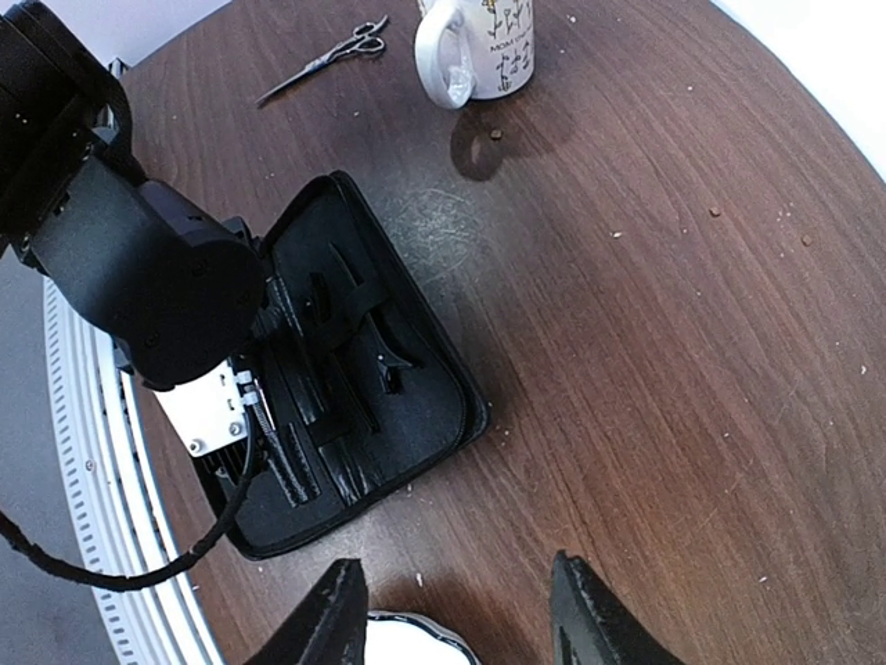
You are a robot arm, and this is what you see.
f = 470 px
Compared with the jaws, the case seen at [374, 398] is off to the left.
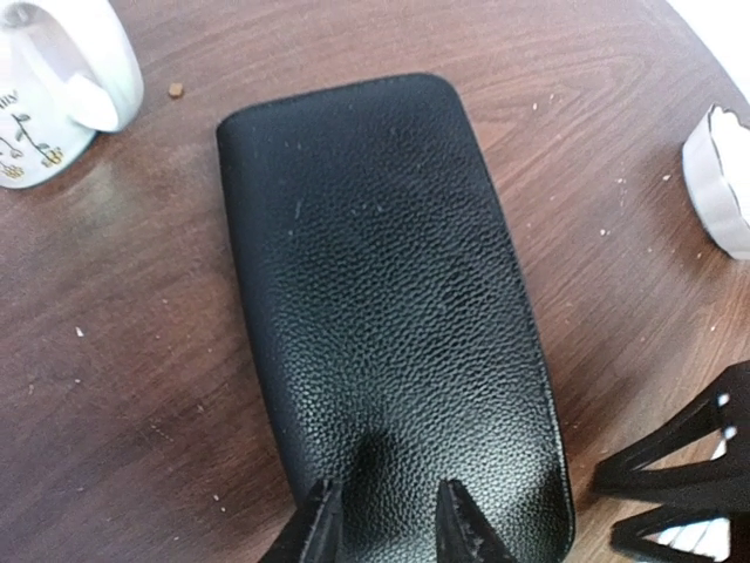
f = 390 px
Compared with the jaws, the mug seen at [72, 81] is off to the left.
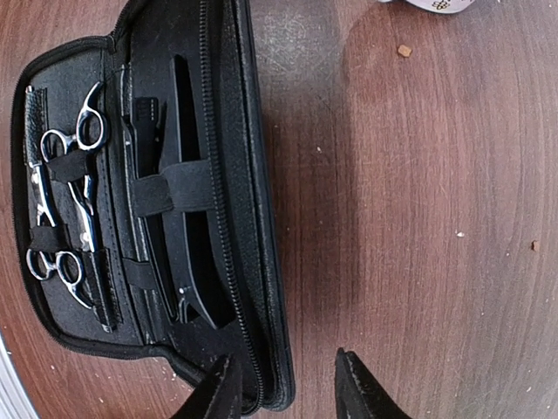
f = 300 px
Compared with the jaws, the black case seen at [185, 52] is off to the left.
